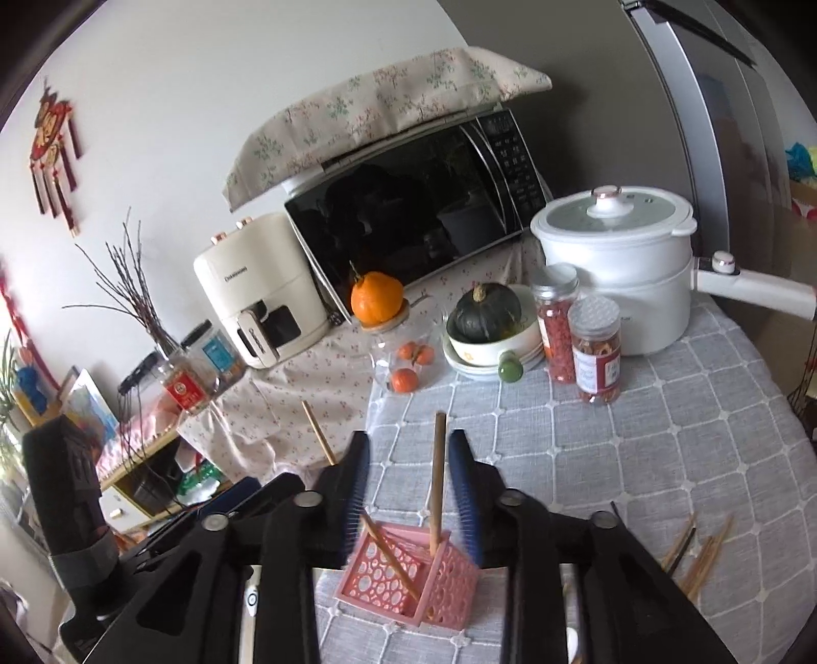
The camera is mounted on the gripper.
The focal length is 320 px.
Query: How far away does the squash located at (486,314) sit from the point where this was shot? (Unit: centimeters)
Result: 41 cm.
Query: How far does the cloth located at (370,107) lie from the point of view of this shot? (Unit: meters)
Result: Its depth is about 0.37 m.
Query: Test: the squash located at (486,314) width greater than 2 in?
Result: yes
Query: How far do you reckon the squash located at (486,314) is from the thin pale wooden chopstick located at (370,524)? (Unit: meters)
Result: I get 0.30 m.
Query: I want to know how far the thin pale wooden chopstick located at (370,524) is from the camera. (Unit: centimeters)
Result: It's roughly 23 cm from the lens.
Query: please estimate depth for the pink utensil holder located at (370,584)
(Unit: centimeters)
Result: I'd estimate 21 cm.
